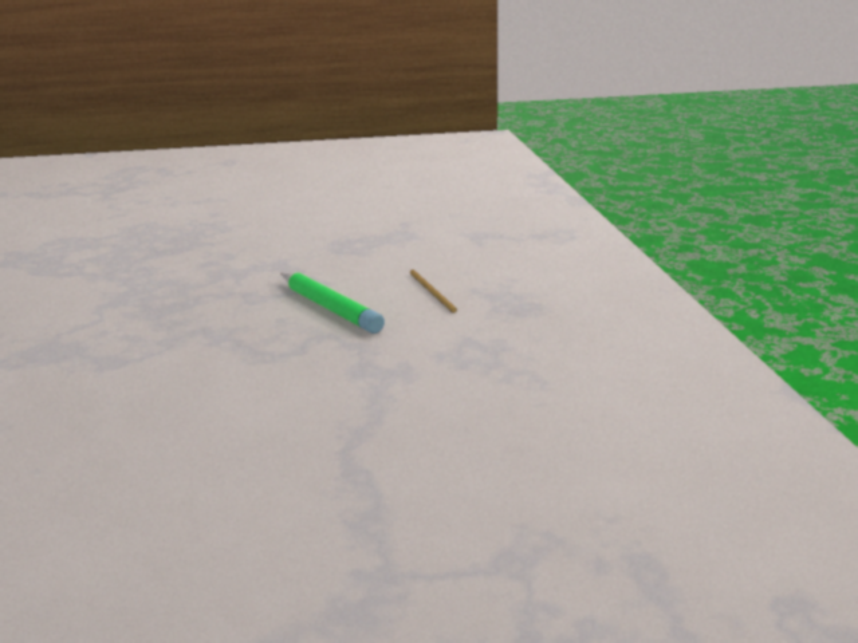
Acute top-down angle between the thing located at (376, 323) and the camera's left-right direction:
53°
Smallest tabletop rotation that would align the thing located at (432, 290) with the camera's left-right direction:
69°
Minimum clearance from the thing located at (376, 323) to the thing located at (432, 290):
3.7 cm
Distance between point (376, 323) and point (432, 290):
5.5 cm
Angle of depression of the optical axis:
23°
